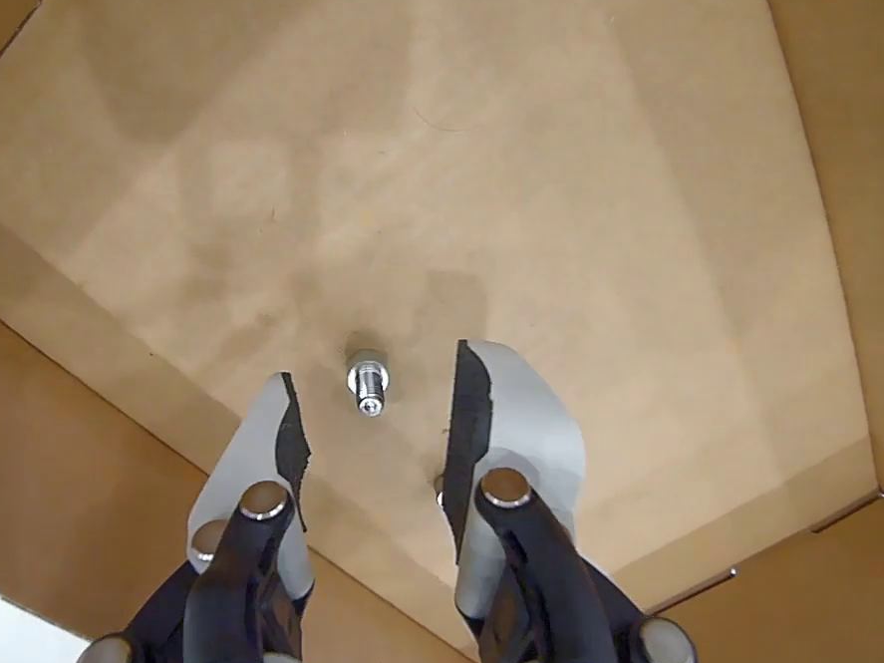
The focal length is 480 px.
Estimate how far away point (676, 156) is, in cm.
12.1
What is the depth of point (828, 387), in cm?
16.3
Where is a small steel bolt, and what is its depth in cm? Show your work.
Pixel: (365, 378)
Opposite edges: (368, 350), (368, 416)
Span in pixels = 416 − 350 = 66 px
Physical span ≈ 1.9 cm
Distance from the camera = focal length × physical span / span in pixels = 480 × 1.9 / 66 = 13.8 cm
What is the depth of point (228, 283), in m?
0.13
